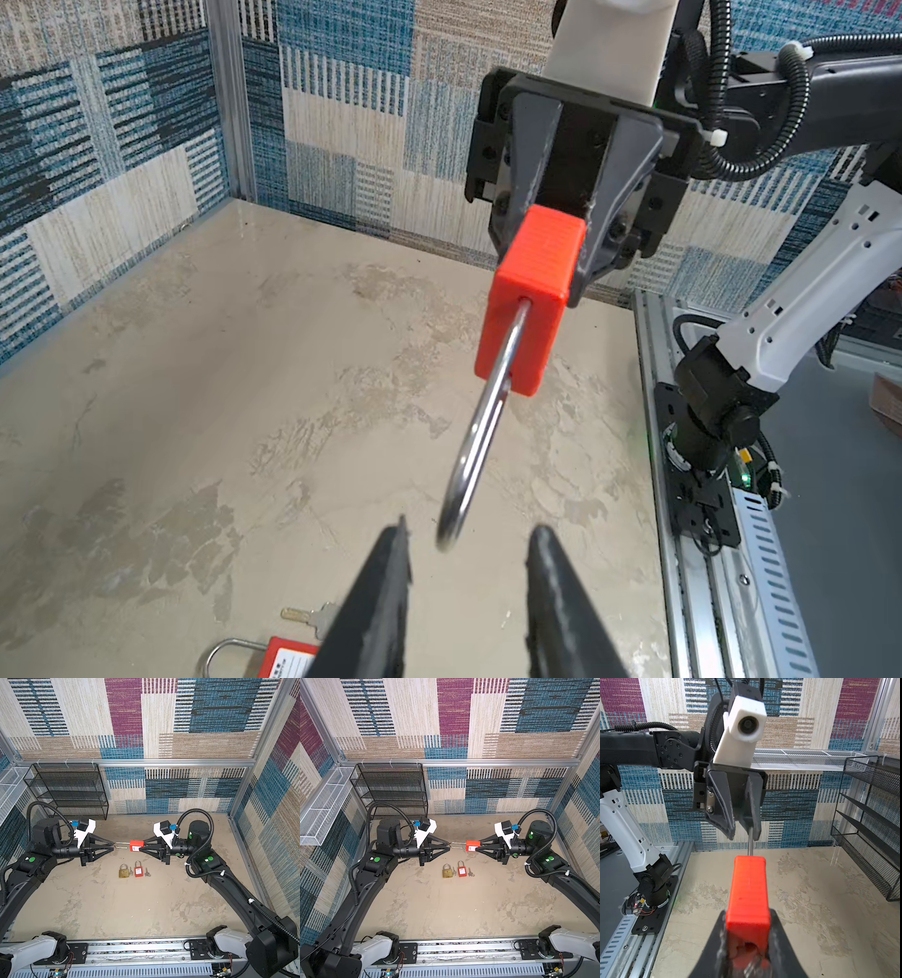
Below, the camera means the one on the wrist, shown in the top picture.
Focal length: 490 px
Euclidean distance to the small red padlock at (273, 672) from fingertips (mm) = 361
